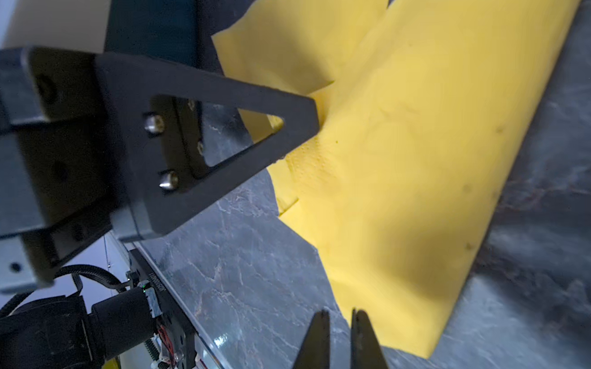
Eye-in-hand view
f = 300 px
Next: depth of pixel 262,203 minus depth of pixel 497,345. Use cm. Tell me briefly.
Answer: Relative to pixel 497,345, pixel 262,203 is further back by 10.1 cm.
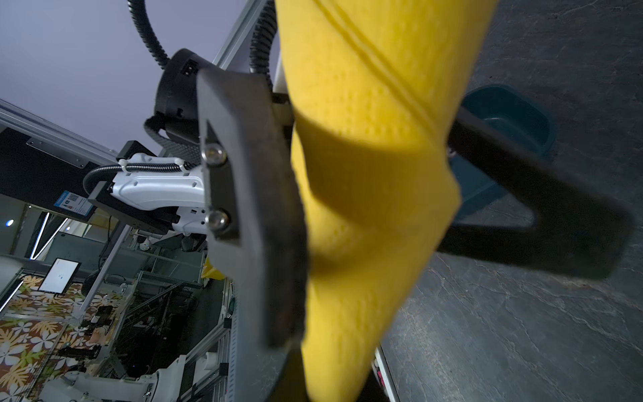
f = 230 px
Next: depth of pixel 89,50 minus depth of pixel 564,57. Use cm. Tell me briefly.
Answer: Relative to pixel 564,57, pixel 89,50 is further back by 9.7 cm.
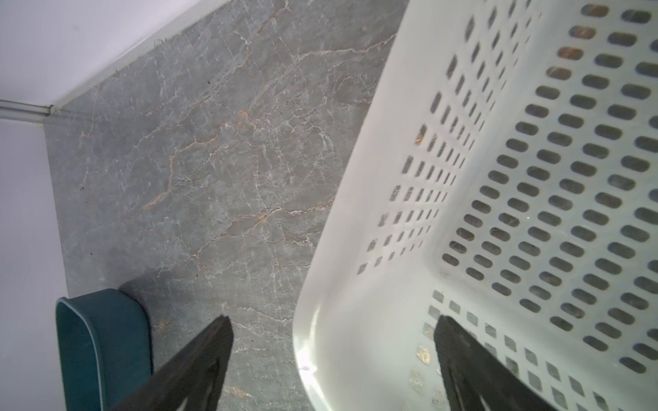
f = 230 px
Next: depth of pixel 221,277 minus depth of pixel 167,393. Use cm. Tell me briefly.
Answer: Relative to pixel 167,393, pixel 221,277 is further back by 21.0 cm.
